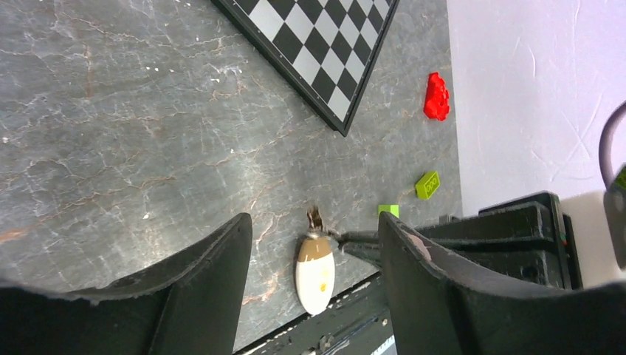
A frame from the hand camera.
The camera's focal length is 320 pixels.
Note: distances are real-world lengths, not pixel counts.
A straight line from the spot at 537,206 to the spot at 516,64 would be 68.4 cm long.
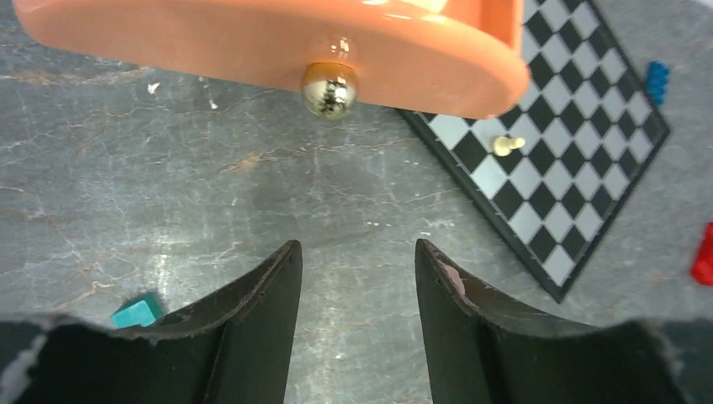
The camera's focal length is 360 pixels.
A straight line from the spot at 157,83 to the spot at 33,241 would be 15.0 cm long.
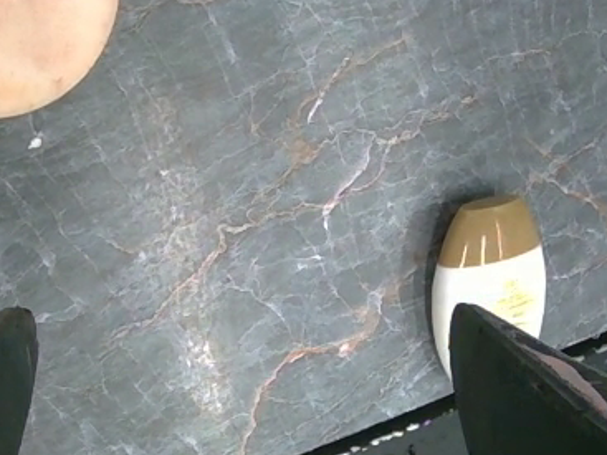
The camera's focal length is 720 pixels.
A straight line from the spot at 101,63 to the spot at 189,118 would be 3.9 cm long.
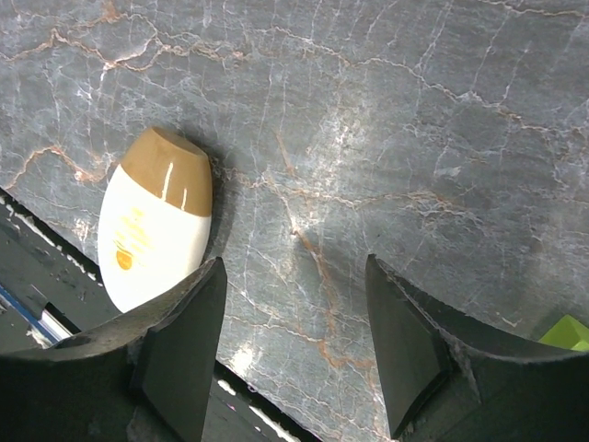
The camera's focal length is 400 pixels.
A straight line from the spot at 48,52 to the spot at 85,146 would be 6.2 cm long.
